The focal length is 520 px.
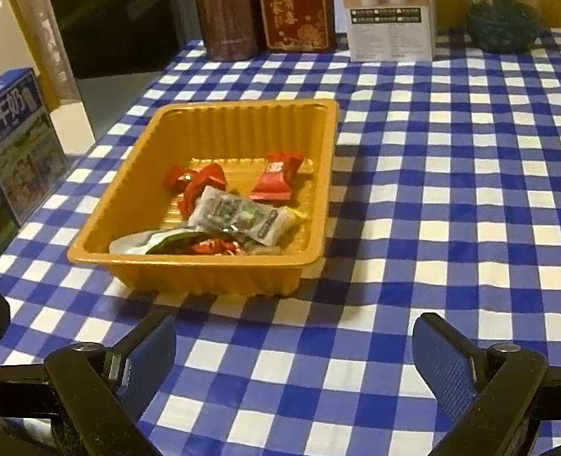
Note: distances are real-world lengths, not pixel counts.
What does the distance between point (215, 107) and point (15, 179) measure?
657 millimetres

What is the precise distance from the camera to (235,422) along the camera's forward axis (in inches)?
13.94

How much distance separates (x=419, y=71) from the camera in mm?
744

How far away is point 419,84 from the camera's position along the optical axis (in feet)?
2.345

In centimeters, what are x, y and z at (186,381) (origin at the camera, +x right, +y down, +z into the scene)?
(-7.2, 11.8, 38.8)

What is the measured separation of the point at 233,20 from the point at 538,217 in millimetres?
597

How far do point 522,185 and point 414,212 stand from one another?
12.5 cm

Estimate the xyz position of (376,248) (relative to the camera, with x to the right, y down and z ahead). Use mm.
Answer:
(87, 19, 474)

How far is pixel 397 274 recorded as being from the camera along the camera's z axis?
44.4 centimetres

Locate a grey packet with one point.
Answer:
[236, 219]

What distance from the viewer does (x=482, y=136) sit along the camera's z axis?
58.8 cm

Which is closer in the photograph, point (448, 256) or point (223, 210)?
point (448, 256)

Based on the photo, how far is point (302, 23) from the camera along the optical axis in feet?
2.690

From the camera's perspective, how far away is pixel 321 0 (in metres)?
0.785

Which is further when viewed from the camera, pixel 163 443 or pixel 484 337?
pixel 484 337

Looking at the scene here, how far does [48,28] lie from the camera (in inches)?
79.75

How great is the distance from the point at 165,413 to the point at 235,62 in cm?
64.6

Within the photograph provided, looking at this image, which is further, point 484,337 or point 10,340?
point 10,340
